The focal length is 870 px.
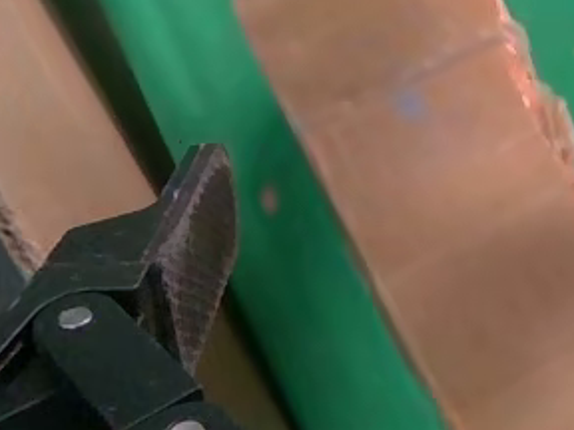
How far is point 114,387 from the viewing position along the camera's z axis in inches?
4.02

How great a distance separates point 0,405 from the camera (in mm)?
110

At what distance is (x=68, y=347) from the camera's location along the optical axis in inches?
4.31

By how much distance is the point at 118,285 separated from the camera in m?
0.122

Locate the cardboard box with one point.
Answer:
(487, 229)

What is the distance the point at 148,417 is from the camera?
0.097 metres
